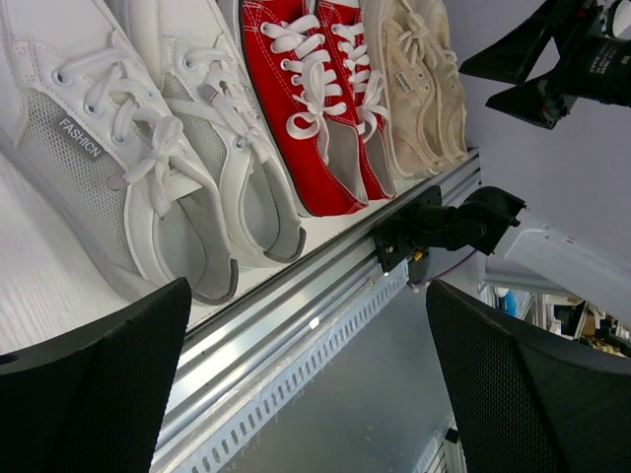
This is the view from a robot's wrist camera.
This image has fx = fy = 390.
(1) How far from the camera would you say point (484, 295) is? Use meters.
Solution: ~0.883 m.
(2) how far point (525, 446) from point (455, 220)
Use meters.
Solution: ~0.459 m.
(3) Measure point (348, 94) to point (280, 399), straight line. Use meters.
Solution: ~0.326 m.
(4) What's the z-distance of point (525, 446) from the camera? Use meters.
Solution: ~0.082 m.
